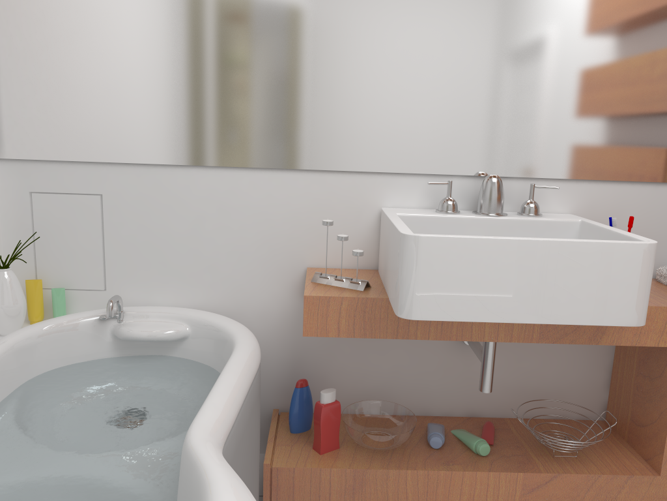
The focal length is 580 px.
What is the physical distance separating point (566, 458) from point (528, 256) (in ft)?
2.69

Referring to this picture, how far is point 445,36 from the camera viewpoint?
72.6 inches

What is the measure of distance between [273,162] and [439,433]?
105 centimetres

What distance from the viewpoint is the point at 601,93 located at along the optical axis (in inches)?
74.4

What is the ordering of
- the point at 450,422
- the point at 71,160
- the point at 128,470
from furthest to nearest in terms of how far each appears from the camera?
the point at 450,422, the point at 71,160, the point at 128,470

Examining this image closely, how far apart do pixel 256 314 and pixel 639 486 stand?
134cm

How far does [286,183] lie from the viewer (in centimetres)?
194

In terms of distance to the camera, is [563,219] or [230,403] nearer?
[230,403]

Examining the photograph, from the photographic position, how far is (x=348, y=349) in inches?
80.9

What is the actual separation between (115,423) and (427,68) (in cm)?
139

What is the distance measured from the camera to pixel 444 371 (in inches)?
81.8

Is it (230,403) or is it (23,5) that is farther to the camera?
(23,5)

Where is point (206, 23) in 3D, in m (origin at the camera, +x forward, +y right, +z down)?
(1.82, -0.40, -0.72)

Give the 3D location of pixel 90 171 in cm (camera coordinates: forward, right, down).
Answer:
(192, -81, -26)

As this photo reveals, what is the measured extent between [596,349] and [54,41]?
82.9 inches

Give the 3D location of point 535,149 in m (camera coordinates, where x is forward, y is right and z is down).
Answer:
(1.92, 0.67, -0.33)

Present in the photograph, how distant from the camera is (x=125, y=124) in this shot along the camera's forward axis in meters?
1.88

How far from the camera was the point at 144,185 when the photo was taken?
193cm

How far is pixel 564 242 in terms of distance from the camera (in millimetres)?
1431

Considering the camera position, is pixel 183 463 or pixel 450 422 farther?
pixel 450 422

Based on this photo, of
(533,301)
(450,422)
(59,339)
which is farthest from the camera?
(450,422)

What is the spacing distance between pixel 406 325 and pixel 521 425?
28.7 inches

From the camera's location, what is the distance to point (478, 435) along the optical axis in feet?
6.50
